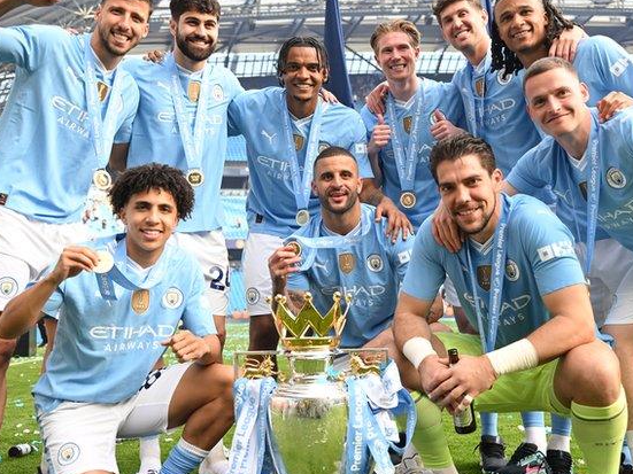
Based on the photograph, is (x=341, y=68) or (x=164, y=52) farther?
(x=341, y=68)

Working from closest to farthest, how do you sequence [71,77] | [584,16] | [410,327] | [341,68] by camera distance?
1. [410,327]
2. [71,77]
3. [341,68]
4. [584,16]

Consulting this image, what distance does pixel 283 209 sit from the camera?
4973 mm

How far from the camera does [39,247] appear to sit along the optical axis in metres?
3.92

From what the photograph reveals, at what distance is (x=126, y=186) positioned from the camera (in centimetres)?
357

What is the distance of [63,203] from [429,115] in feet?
7.54

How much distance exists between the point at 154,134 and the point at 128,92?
282 mm

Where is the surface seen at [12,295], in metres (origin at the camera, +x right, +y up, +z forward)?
(-1.38, -0.27, 3.79)

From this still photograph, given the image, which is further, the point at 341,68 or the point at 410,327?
the point at 341,68

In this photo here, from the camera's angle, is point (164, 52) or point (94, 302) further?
point (164, 52)

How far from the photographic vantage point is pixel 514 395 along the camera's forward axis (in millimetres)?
3483

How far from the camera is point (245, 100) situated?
16.6 ft

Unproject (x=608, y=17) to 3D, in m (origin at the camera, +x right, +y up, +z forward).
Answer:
(13.94, 10.47, 38.88)

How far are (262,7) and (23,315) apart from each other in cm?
3612

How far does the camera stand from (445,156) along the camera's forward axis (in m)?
3.31

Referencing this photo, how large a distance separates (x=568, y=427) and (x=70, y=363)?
8.21 ft

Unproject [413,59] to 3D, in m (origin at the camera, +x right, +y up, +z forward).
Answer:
(0.59, 1.08, 5.00)

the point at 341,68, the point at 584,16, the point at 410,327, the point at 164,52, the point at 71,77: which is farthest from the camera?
the point at 584,16

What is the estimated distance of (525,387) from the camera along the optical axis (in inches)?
136

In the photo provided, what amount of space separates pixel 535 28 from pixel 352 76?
1665 inches

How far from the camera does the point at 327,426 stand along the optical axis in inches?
112

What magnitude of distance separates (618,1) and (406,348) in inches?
1521

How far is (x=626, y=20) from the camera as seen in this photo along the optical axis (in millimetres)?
39148
